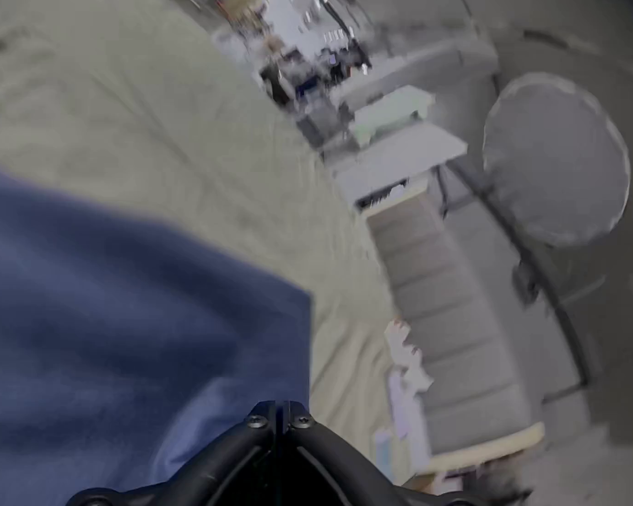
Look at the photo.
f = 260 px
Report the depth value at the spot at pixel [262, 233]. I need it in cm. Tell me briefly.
Looks like 31.5 centimeters.
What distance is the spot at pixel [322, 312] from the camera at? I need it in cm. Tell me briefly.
Looks like 37.3 centimeters.
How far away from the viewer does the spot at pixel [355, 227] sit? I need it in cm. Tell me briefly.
Roughly 96.0 centimeters from the viewpoint.
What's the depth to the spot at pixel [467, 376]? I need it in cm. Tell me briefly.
Close to 68.2 centimeters.
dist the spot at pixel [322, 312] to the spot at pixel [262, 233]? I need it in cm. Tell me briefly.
Roughly 14.6 centimeters in a straight line.
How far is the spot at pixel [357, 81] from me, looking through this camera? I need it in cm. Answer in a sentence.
The spot at pixel [357, 81] sits about 496.5 centimeters away.
